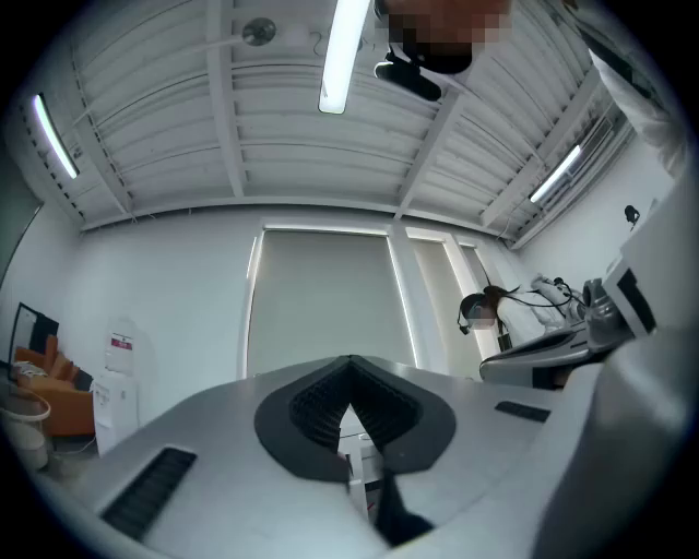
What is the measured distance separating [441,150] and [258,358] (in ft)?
8.983

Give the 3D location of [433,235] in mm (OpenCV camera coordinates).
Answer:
(1218, -627, 2206)

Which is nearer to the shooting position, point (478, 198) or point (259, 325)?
point (259, 325)

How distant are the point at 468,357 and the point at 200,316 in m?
2.705

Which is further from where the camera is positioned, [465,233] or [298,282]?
[465,233]

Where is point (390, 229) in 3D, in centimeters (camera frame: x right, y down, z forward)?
(52.4, -61.8, 201.5)

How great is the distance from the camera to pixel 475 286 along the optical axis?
1.805 metres

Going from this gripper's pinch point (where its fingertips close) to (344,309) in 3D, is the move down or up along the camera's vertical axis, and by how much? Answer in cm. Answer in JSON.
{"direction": "down", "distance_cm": 24.5}

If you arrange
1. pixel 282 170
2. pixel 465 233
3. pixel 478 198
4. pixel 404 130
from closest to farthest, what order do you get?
1. pixel 404 130
2. pixel 282 170
3. pixel 478 198
4. pixel 465 233

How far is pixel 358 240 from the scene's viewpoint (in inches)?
77.92

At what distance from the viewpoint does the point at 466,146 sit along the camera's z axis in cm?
133.3

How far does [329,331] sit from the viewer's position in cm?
142.2

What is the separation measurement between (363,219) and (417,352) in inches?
62.53

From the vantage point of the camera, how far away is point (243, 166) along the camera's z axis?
1356mm

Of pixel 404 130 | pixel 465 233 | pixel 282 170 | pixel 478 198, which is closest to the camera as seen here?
pixel 404 130

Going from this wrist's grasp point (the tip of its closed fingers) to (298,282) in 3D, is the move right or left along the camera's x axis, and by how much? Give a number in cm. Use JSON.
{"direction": "left", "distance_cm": 50.4}

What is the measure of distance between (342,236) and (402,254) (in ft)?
2.444

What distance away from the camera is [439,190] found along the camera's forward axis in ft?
6.103

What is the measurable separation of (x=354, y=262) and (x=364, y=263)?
114 millimetres

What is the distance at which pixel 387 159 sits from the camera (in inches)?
59.90

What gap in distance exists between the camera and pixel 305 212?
1809 millimetres

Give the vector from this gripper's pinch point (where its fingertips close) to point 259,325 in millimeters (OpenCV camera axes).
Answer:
(-795, 365, 1202)

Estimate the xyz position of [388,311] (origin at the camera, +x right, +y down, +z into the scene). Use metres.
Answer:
(0.396, 0.341, 1.629)

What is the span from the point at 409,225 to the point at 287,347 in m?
2.016

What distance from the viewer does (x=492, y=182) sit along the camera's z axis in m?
1.707

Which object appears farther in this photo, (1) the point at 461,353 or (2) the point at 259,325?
(1) the point at 461,353

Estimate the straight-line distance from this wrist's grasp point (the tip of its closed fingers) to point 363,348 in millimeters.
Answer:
1431
